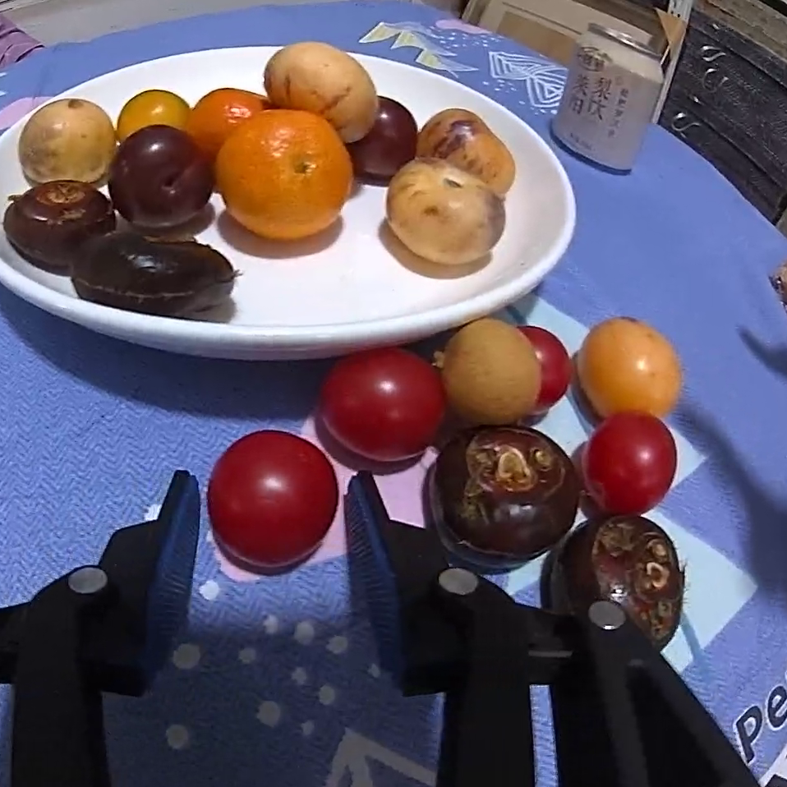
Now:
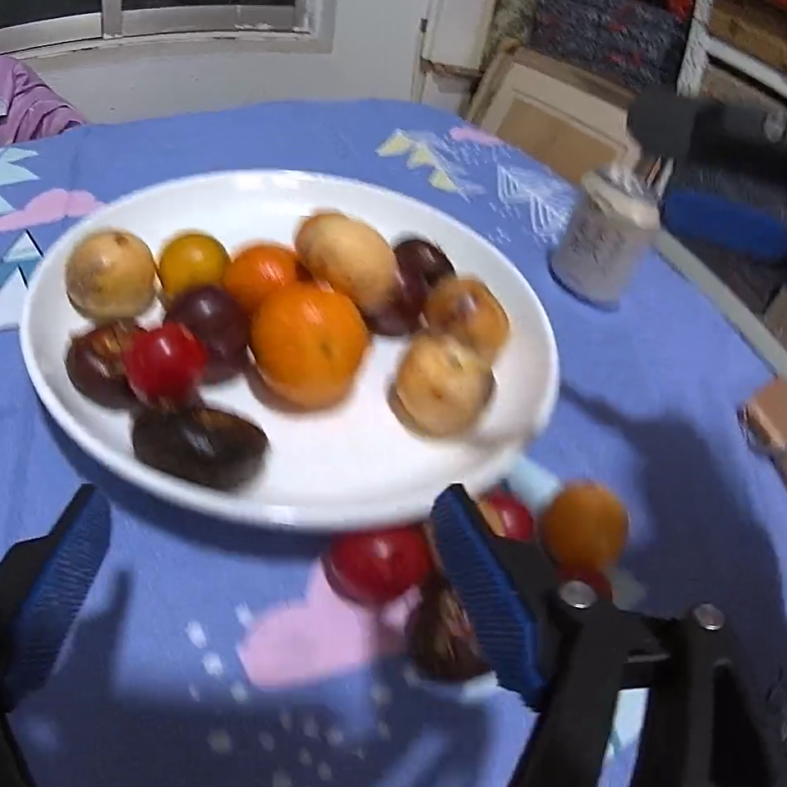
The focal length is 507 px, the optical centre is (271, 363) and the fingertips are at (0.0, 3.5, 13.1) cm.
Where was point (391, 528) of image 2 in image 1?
[392, 350]
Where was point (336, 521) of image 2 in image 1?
[321, 339]
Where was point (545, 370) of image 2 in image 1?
[559, 202]
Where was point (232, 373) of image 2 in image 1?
[196, 218]
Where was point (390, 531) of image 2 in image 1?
[392, 357]
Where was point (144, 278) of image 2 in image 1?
[101, 139]
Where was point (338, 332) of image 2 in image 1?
[314, 147]
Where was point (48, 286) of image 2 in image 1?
out of view
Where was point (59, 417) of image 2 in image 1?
[0, 274]
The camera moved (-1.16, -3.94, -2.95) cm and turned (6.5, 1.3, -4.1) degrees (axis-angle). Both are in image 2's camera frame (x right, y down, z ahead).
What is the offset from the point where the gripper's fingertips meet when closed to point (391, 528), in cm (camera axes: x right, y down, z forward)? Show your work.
Match in image 1: (392, 350)
Lens distortion: too large to triangulate
Depth by eye ≈ 15.4 cm
Right of the camera ≈ 3.9 cm
Down from the camera ≈ 5.3 cm
Offset = (right, down, depth) − fingertips = (3.9, 5.3, 15.4) − (0.0, 3.5, 13.1) = (3.9, 1.8, 2.3) cm
Between the fingers? no
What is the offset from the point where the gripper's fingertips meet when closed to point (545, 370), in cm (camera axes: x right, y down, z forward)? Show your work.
Match in image 1: (559, 202)
Lens distortion: too large to triangulate
Depth by eye ≈ 20.4 cm
Right of the camera ≈ 12.4 cm
Down from the camera ≈ 0.4 cm
Offset = (right, down, depth) − fingertips = (12.4, 0.4, 20.4) − (0.0, 3.5, 13.1) = (12.4, -3.1, 7.3) cm
Between the fingers? no
